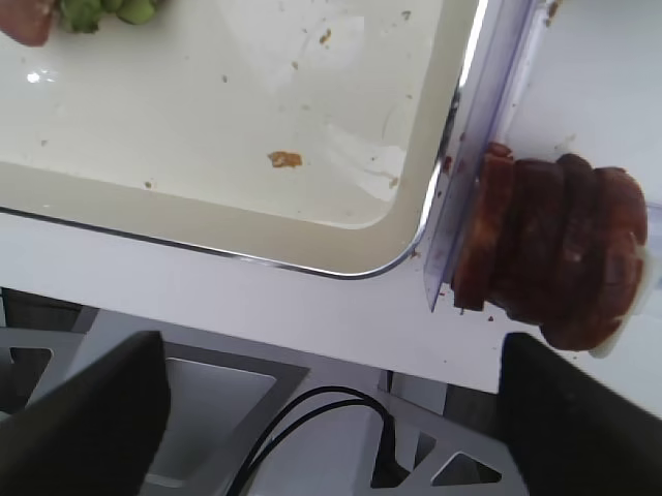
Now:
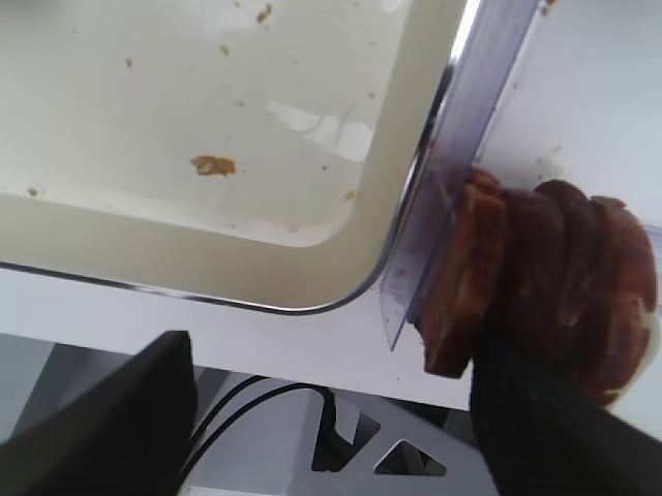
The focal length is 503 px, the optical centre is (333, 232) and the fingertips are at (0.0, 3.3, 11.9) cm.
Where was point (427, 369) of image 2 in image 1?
[455, 303]
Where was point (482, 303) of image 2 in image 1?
[493, 233]
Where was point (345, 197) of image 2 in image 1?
[391, 184]
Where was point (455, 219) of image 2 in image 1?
[477, 182]
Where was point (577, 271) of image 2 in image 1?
[578, 215]
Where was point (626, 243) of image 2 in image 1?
[619, 193]
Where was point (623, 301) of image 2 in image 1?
[616, 236]
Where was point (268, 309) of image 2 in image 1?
[327, 274]
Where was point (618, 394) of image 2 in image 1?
[620, 320]
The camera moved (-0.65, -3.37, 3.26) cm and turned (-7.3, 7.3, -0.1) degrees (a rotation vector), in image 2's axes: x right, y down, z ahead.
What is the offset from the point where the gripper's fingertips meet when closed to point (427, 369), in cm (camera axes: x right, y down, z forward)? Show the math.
Match in image 1: (455, 303)
Lens distortion: small
Corrected for the turn = (455, 303) rotated by (7.3, -7.3, 0.1) degrees = (388, 238)
Parallax in y = 238 - 369 = -131 px
Pixels from centre = 238 - 232 = 6 px
Depth = (focal length · move down - pixels from centre · move ahead) / parallax = (503 · (-3.37) - 6 · 3.26) / (-131) = (-1695.11 - 19.56) / (-131) = -1714.67 / (-131) = 13.1 cm
Right of the camera = (x - centre x) · depth / focal length = (427 - 333) · 13.1 / 503 = 2.4 cm
Down from the camera = (y - centre y) · depth / focal length = (369 - 232) · 13.1 / 503 = 3.6 cm
From the fingertips = (right, down, depth) - fingertips = (2.4, 3.6, 13.1) - (0.0, 3.3, 11.9) = (2.4, 0.3, 1.2) cm
Is that point where the fingertips would close? maybe
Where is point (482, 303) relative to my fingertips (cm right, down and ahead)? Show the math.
Match in image 1: (493, 233)
Lens distortion: small
Corrected for the turn = (493, 233) rotated by (7.3, -7.3, 0.1) degrees = (426, 170)
Parallax in y = 170 - 303 = -133 px
Pixels from centre = 170 - 232 = -62 px
Depth = (focal length · move down - pixels from centre · move ahead) / parallax = (503 · (-3.37) - (-62) · 3.26) / (-133) = (-1695.11 - (-202.12)) / (-133) = -1492.99 / (-133) = 11.2 cm
Right of the camera = (x - centre x) · depth / focal length = (482 - 333) · 11.2 / 503 = 3.3 cm
Down from the camera = (y - centre y) · depth / focal length = (303 - 232) · 11.2 / 503 = 1.6 cm
From the fingertips = (right, down, depth) - fingertips = (3.3, 1.6, 11.2) - (0.0, 3.3, 11.9) = (3.3, -1.7, -0.7) cm
Is that point where the fingertips would close? no
